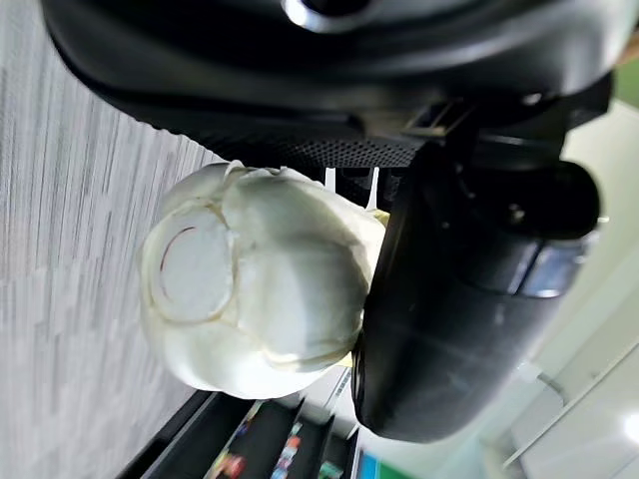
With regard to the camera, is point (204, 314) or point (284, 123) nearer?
point (284, 123)

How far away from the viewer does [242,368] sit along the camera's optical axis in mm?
79

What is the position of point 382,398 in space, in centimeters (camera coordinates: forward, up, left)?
(7.5, -3.6, -1.2)

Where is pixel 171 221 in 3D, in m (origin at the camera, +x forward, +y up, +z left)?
(0.090, 0.010, 0.049)

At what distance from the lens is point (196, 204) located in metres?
0.088

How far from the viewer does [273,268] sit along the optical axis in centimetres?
7.9

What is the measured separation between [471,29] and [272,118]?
0.034 m

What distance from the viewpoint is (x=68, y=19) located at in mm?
43

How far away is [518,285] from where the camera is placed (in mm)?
50

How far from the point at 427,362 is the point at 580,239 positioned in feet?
0.116

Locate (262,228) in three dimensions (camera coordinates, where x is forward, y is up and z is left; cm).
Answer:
(8.2, 0.7, 2.0)

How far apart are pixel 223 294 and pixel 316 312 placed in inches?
1.01

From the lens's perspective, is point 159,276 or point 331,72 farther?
point 159,276

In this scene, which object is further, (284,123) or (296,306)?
(296,306)

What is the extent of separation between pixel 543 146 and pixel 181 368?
0.096 m

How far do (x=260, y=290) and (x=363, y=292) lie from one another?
0.028 meters

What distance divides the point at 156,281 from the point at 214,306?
21 mm

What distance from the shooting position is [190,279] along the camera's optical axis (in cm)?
8.4

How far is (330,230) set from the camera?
0.282 feet

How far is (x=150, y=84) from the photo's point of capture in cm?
5.2

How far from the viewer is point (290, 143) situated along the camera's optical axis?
0.080 meters
